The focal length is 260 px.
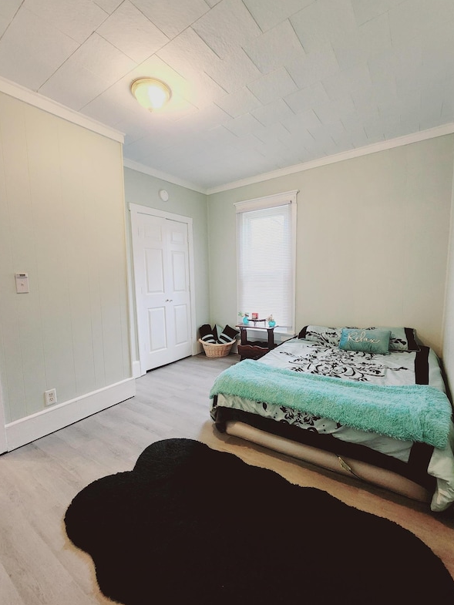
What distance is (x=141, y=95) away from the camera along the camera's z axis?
6.36 ft

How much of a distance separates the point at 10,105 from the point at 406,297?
4.05 meters

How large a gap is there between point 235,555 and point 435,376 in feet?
6.28

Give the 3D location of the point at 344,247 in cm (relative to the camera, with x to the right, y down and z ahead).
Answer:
(150, -70, 330)

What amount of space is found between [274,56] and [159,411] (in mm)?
2979

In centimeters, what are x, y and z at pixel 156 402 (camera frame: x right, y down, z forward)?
(-75, 105, 269)

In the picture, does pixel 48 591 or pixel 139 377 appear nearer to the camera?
pixel 48 591

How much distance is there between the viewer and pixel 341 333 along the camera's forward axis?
3098 mm

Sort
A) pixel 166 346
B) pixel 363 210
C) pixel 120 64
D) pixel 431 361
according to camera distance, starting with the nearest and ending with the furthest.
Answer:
1. pixel 120 64
2. pixel 431 361
3. pixel 363 210
4. pixel 166 346

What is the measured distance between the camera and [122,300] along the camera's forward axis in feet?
9.00

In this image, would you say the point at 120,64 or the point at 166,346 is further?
the point at 166,346

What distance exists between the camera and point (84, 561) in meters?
1.19

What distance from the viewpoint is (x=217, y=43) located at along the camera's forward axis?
161cm

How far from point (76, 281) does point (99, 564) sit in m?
1.98

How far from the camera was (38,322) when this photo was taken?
209 centimetres

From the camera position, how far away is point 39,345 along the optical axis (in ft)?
6.89

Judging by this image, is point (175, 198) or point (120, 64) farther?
point (175, 198)

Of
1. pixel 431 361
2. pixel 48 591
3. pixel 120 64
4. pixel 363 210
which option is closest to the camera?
pixel 48 591

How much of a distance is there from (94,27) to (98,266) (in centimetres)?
168

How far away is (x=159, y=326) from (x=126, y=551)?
2741 mm

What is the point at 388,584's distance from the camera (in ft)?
3.48

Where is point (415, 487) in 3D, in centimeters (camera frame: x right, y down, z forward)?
(103, 102, 143)

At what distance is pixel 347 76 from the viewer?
1.90m
